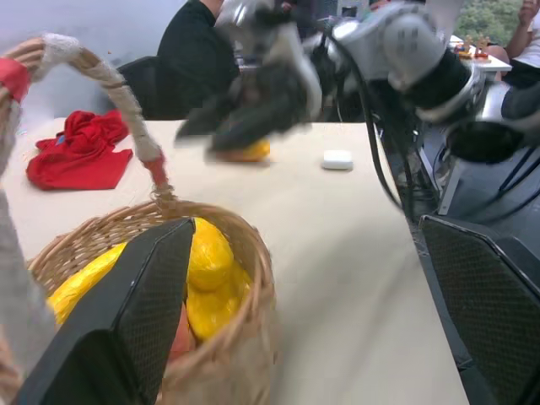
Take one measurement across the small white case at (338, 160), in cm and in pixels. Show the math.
Actual size ≈ 5.0 cm
Edge pixels: (323, 160), (352, 160)
Apparent size = 352 - 323 = 29 px
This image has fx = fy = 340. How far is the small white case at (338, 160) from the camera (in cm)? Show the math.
Depth = focal length * actual size / apparent size = 340 * 5.0 / 29 = 58.6 cm
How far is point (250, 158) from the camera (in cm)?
61.5
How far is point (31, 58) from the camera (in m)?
0.163
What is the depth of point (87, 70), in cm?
20.5
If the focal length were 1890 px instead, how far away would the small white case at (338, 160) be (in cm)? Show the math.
Depth = focal length * actual size / apparent size = 1890 * 5.0 / 29 = 325.9 cm
